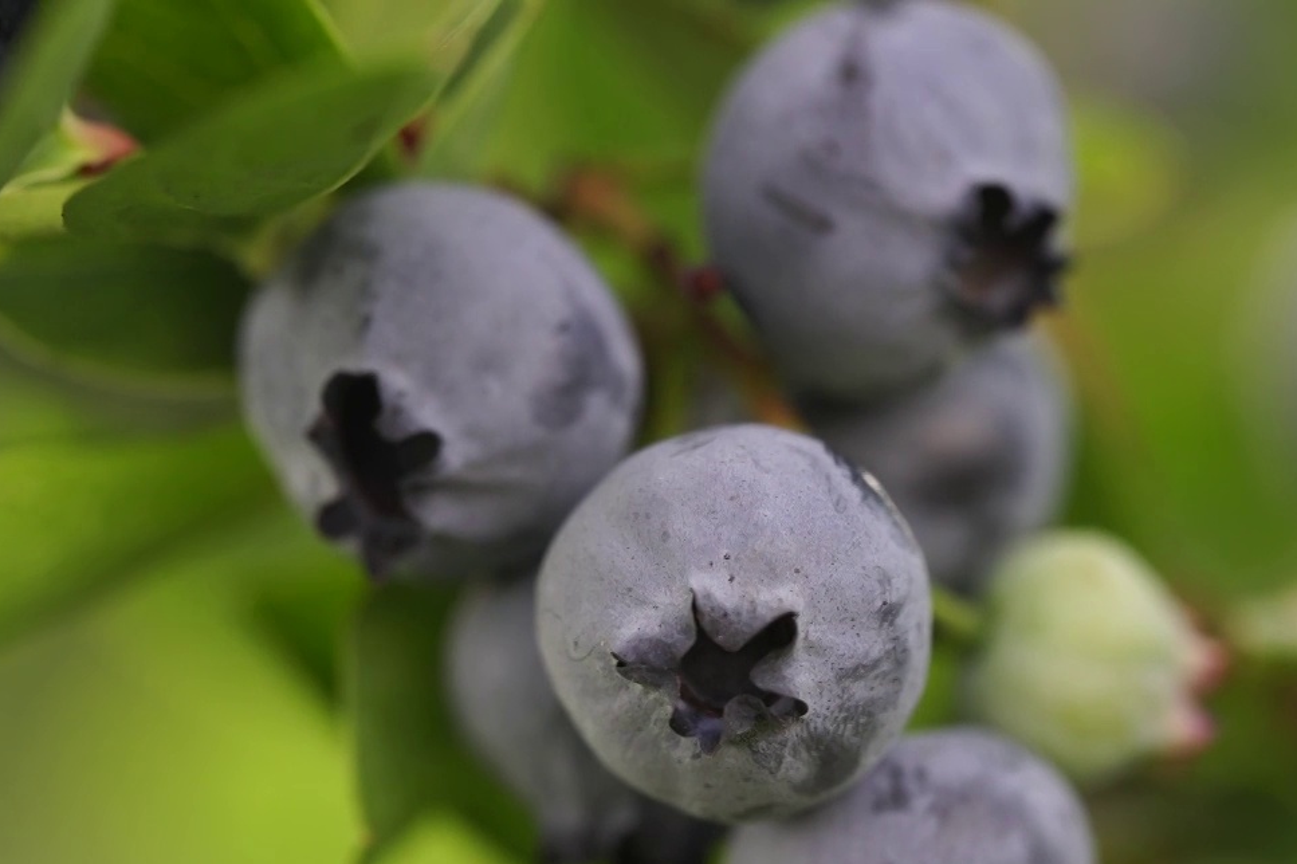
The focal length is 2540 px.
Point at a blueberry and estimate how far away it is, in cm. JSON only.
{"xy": [436, 380], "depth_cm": 9.2}
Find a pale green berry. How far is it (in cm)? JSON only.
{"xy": [1089, 658], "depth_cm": 10.9}
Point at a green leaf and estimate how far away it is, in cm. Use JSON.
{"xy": [254, 157], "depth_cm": 8.4}
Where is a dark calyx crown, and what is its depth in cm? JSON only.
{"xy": [368, 471], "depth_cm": 9.4}
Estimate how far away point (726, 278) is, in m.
0.102
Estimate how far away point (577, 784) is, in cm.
10.0
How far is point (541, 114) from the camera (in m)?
0.145
